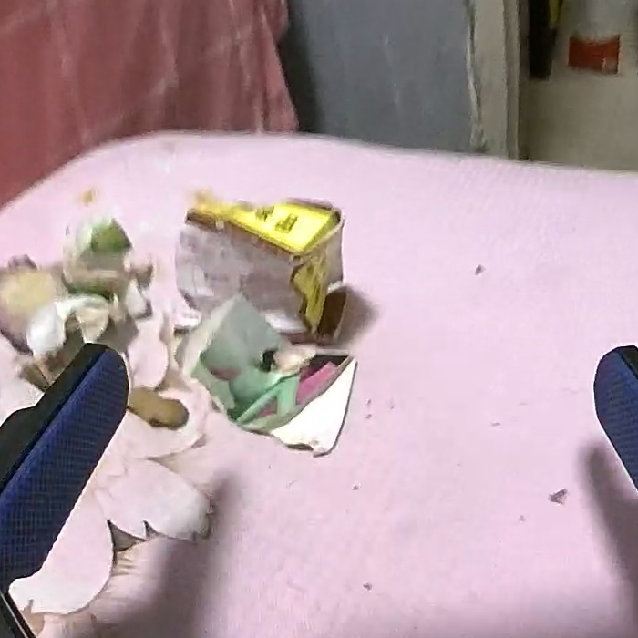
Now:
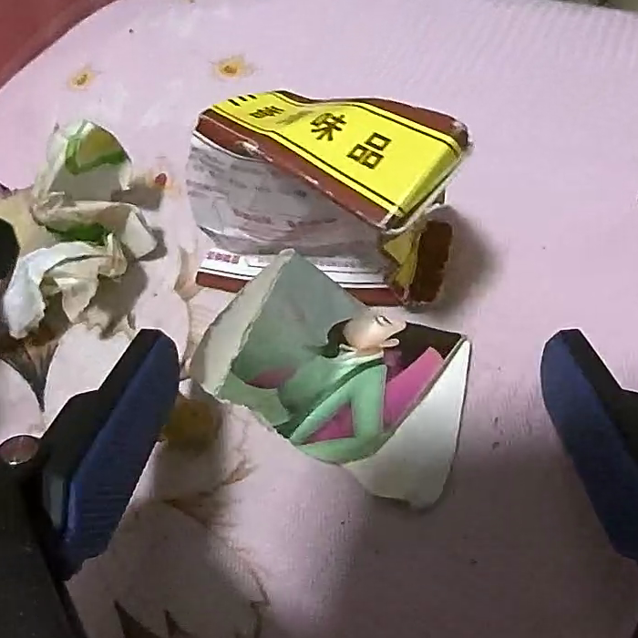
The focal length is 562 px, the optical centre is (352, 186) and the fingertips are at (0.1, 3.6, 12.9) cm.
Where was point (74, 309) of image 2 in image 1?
[89, 337]
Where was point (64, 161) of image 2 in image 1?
[89, 242]
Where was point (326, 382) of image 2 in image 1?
[261, 387]
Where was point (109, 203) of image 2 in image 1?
[117, 274]
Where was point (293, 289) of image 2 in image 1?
[240, 319]
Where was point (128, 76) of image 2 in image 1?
[125, 197]
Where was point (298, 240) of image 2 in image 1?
[245, 292]
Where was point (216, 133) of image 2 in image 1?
[197, 219]
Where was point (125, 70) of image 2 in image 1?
[122, 193]
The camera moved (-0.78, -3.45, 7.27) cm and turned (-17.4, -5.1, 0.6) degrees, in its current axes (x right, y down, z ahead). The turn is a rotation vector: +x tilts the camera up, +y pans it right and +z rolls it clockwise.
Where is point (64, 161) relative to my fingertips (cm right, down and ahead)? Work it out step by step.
Match in image 1: (89, 242)
Lens distortion: too large to triangulate
Depth by eye ≈ 14.1 cm
Right of the camera ≈ -8.0 cm
Down from the camera ≈ -0.7 cm
From the fingertips = (right, down, depth) - fingertips = (-8.0, -0.7, 14.1) - (0.1, 3.6, 12.9) = (-8.1, -4.3, 1.2) cm
If I closed now, would that point be between the fingertips? no
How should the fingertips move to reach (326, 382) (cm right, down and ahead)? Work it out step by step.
Match in image 1: (261, 387)
Lens distortion: small
Without the rotation = (261, 387) rotated by (17.4, 5.1, -0.6) degrees = (317, 208)
Shift in y = 208 - 382 = -174 px
Pixels from centre = 208 - 186 = 22 px
Depth = (focal length * move down - pixels from centre * move ahead) / shift = (562 * (-3.45) - 22 * 7.27) / (-174) = (-1938.9 - 159.94) / (-174) = -2098.84 / (-174) = 12.1 cm
Right of the camera ≈ -0.6 cm
Down from the camera ≈ 4.4 cm
From the fingertips = (right, down, depth) - fingertips = (-0.6, 4.4, 12.1) - (0.1, 3.6, 12.9) = (-0.7, 0.8, -0.8) cm
If I closed now, would that point be between the fingertips? yes
